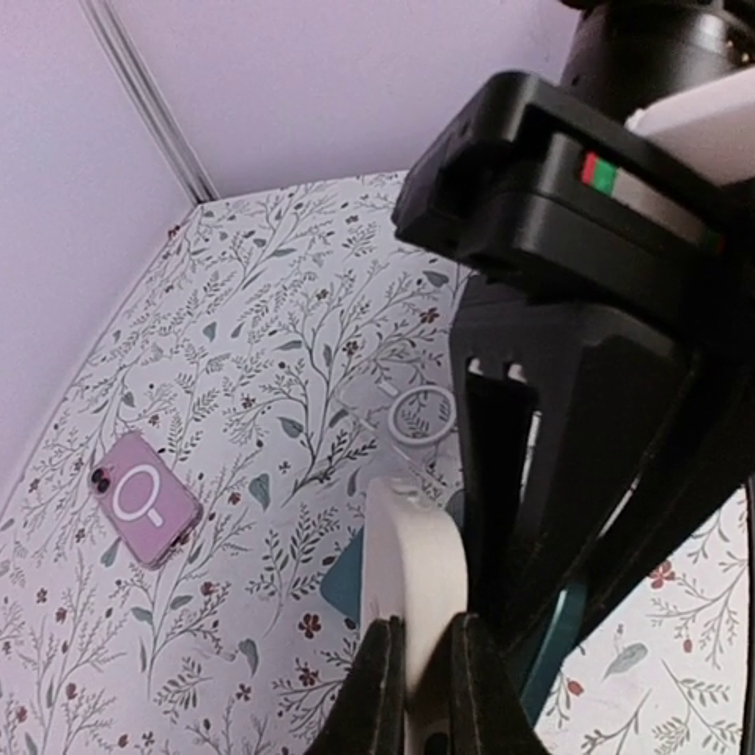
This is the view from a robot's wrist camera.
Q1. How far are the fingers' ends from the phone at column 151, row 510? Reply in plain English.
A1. The Euclidean distance from the gripper fingertips to the phone at column 151, row 510 is 395 mm.

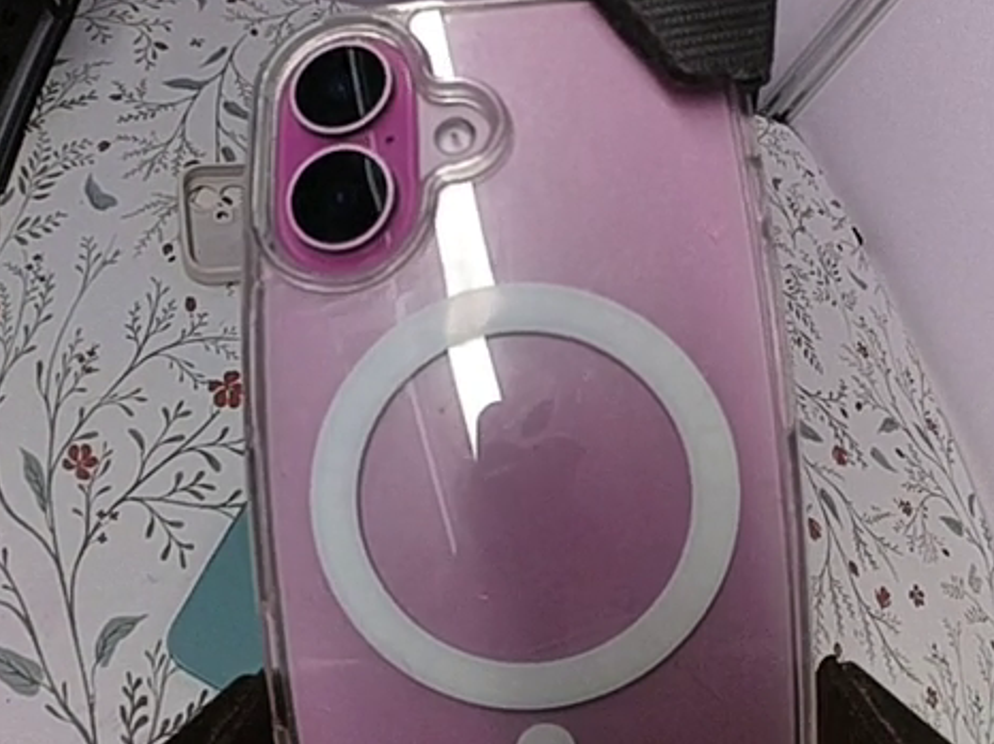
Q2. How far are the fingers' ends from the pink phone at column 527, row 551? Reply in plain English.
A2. The Euclidean distance from the gripper fingertips to the pink phone at column 527, row 551 is 29 mm.

